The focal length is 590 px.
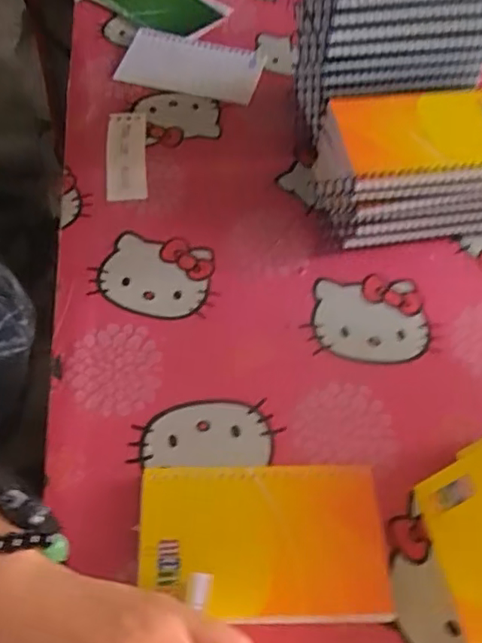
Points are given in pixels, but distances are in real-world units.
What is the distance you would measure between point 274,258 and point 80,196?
0.534 feet

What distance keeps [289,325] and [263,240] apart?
0.081m

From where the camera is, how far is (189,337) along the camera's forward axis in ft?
1.313

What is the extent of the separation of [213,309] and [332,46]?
209 mm

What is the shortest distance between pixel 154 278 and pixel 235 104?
0.686ft

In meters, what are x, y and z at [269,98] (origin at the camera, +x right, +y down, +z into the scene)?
(0.026, -0.201, 0.547)

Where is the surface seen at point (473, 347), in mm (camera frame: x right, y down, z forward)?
(156, 18, 405)

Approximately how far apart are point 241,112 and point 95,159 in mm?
139

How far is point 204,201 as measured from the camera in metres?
0.476

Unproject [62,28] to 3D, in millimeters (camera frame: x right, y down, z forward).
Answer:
(-240, -395, 810)

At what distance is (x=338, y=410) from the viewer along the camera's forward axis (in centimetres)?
37.3

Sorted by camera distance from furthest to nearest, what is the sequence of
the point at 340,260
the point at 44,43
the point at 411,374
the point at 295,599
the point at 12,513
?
the point at 44,43 > the point at 340,260 > the point at 411,374 > the point at 295,599 > the point at 12,513

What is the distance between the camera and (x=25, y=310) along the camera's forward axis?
1.058m

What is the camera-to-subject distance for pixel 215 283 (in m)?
0.426

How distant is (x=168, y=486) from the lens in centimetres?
33.0

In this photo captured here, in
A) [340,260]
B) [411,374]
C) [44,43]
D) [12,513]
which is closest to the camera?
[12,513]

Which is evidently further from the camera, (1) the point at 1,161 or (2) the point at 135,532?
(1) the point at 1,161

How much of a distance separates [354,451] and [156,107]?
352 millimetres

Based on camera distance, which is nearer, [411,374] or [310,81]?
[411,374]

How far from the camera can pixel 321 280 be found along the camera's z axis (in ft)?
1.417

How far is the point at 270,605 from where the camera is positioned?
0.978 feet

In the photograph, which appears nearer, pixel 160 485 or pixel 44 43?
pixel 160 485

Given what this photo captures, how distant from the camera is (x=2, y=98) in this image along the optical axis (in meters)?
1.616
